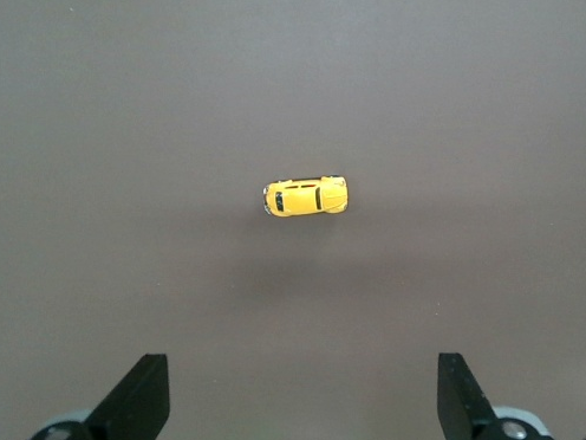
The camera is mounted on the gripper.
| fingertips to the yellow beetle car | 421 millimeters |
